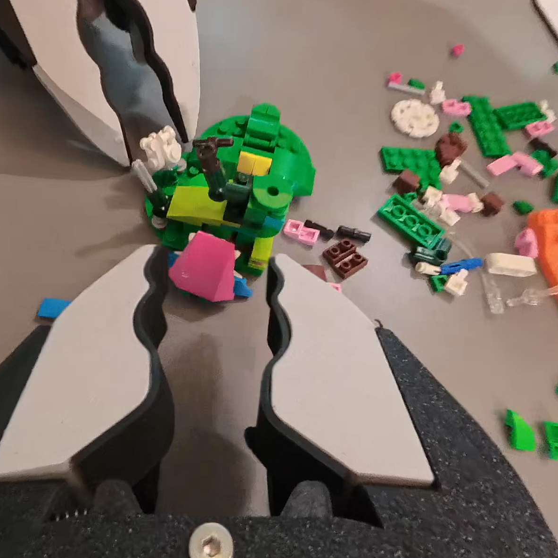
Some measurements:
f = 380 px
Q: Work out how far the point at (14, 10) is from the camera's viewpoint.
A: 13.7 cm
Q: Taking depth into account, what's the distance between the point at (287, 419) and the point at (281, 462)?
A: 0.9 cm
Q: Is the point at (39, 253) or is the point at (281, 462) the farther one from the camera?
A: the point at (39, 253)
